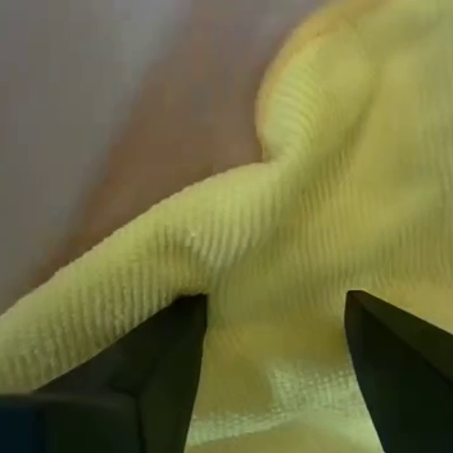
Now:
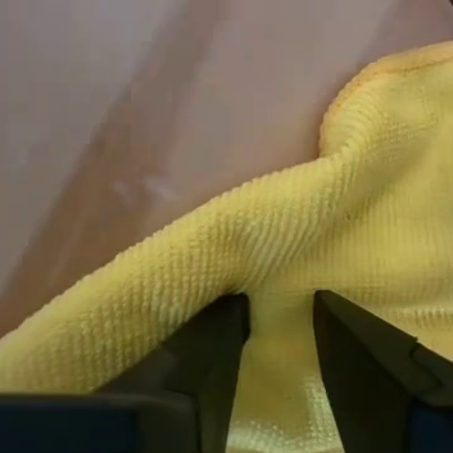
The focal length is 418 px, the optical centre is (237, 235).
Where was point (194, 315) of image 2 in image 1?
on the gripper
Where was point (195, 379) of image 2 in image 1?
on the gripper
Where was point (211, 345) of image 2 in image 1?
on the gripper
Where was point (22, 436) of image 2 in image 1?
on the gripper
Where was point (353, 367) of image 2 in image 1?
on the gripper
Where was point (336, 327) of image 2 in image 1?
on the gripper
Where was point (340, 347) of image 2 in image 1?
on the gripper
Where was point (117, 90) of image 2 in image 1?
out of view
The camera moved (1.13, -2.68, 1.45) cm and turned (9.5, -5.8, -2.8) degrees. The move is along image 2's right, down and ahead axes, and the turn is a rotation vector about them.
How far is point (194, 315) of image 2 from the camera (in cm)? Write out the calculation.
In image 1: it moves with the camera, so can't triangulate
Depth ≈ 9.0 cm
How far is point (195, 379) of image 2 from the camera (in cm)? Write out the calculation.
In image 1: it moves with the camera, so can't triangulate
Depth ≈ 6.2 cm
